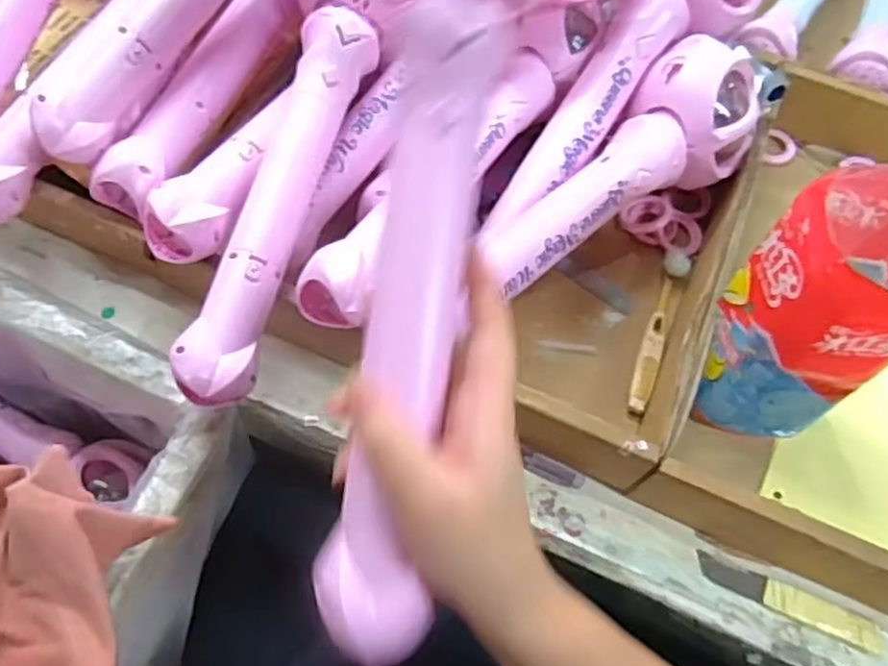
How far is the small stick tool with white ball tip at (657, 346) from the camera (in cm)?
51.6
